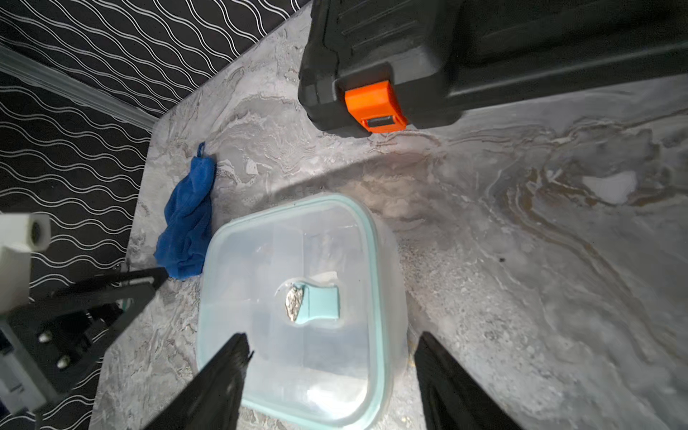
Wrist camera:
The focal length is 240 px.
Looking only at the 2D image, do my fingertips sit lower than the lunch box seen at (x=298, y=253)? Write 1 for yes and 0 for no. 1.
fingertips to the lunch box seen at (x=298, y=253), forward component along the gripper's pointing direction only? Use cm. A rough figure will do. 9 cm in the pointing direction.
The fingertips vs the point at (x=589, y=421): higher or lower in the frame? The fingertips are higher in the frame.
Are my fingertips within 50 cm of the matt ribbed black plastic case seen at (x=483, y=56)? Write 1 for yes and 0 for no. 1
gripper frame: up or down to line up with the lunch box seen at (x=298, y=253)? Go down.
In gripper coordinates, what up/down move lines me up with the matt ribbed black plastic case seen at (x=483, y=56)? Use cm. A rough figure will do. It's 10 cm up.
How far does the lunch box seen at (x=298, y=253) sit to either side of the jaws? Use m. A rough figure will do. Around 0.03 m left.
